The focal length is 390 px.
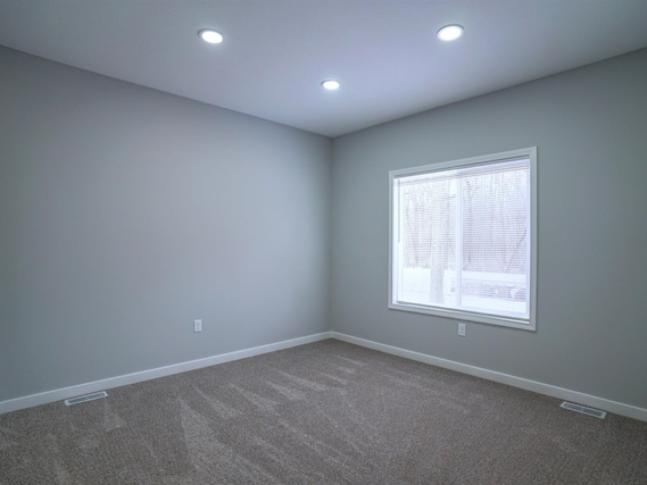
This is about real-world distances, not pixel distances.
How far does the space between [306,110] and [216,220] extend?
59.2 inches

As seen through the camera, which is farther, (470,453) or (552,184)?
(552,184)

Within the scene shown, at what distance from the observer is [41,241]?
3067mm

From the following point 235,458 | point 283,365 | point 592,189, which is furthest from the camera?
point 283,365

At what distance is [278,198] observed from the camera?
15.2 feet

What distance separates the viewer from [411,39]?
2702 millimetres

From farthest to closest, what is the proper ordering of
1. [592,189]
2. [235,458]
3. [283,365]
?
[283,365], [592,189], [235,458]

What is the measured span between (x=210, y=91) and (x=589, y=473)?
13.1ft

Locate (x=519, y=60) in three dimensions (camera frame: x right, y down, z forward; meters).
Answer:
(1.51, -1.40, 2.98)

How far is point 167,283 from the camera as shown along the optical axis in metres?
3.73

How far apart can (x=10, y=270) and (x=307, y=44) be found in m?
2.73

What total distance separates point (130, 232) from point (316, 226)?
224 cm

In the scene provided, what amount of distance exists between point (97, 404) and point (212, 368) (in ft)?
3.56

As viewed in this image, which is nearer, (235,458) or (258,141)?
(235,458)

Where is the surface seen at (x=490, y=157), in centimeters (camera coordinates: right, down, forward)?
(156, -79, 360)

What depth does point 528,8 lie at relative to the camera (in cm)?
233

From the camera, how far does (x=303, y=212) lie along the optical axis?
4879 mm

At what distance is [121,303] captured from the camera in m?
3.45

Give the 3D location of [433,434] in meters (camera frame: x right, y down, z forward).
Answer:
(0.73, 1.27, 2.57)

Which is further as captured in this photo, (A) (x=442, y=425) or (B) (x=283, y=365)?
(B) (x=283, y=365)

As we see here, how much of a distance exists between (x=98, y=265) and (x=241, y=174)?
5.46ft

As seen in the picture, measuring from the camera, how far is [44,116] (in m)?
3.08

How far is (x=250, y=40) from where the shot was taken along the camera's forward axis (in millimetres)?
2758
